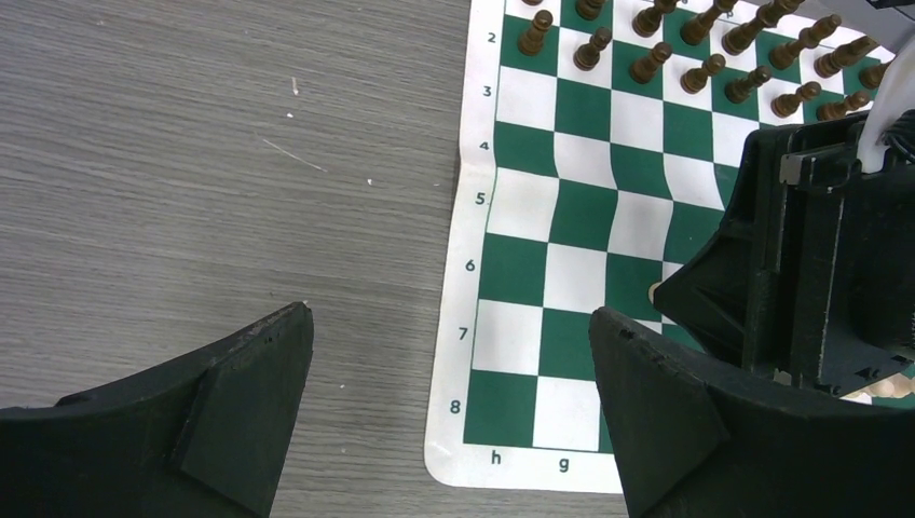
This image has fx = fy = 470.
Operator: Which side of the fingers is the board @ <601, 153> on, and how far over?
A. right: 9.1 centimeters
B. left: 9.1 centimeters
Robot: A
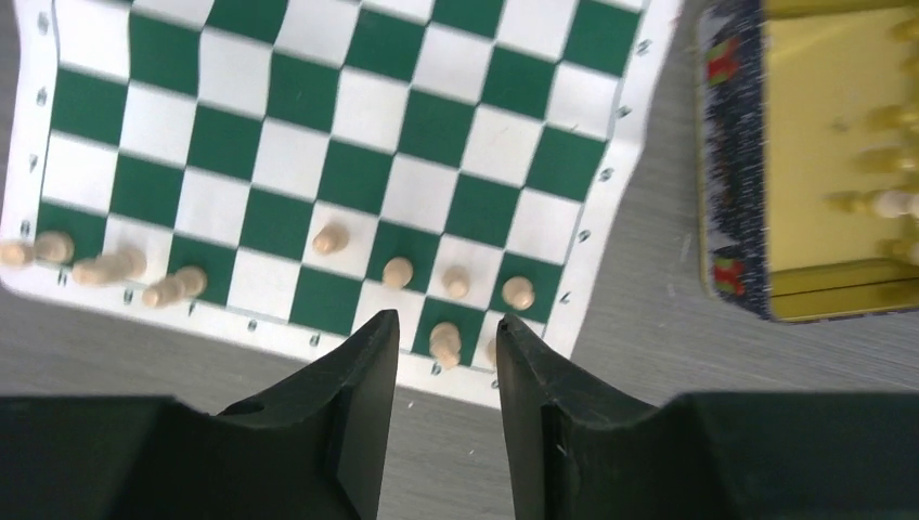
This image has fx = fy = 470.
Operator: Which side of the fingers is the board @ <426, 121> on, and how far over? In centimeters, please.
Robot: Left: 1.2 centimeters
